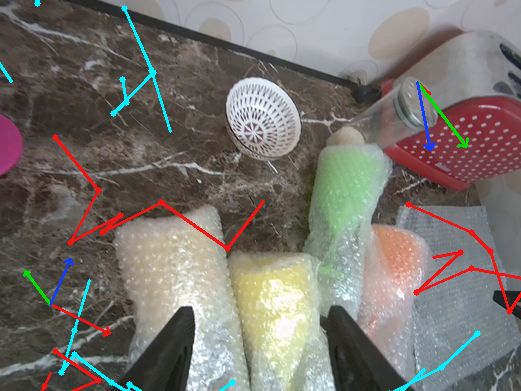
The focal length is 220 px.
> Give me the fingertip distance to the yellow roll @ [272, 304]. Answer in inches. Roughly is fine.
5 inches
